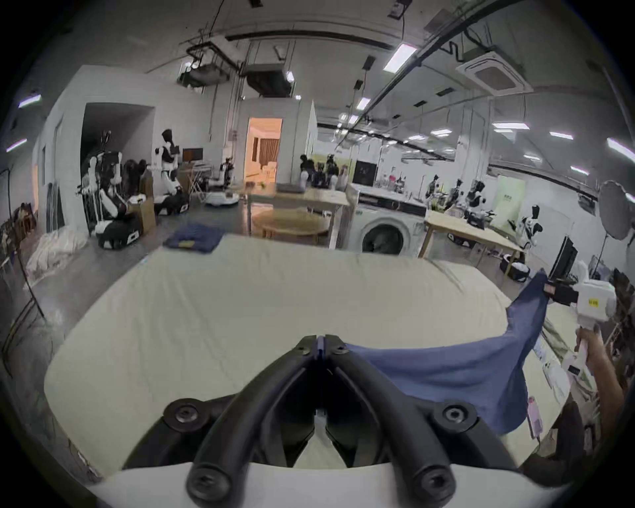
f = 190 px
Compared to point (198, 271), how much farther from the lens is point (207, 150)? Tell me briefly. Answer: 3.85 metres behind.
